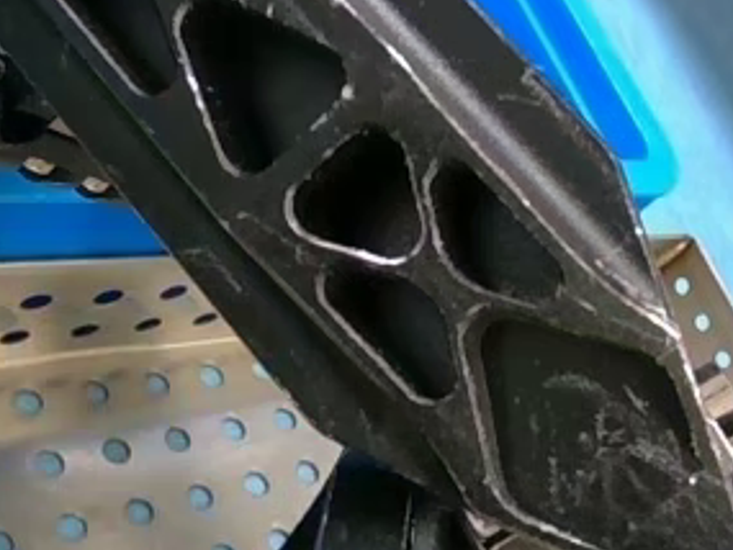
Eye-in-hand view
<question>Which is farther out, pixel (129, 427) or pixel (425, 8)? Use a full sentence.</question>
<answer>Between pixel (129, 427) and pixel (425, 8), the one lying at greater depth is pixel (129, 427).</answer>
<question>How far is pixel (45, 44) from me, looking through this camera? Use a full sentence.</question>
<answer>Pixel (45, 44) appears at a camera distance of 7.9 centimetres.</answer>
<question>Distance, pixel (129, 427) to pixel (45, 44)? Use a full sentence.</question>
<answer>Between pixel (129, 427) and pixel (45, 44), the distance is 16.1 centimetres.</answer>
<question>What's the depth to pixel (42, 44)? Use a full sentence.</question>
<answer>From the look of it, pixel (42, 44) is 7.9 centimetres from the camera.</answer>
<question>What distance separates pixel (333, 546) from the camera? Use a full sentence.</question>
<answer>From the viewpoint of this photo, pixel (333, 546) is 6.8 centimetres away.</answer>
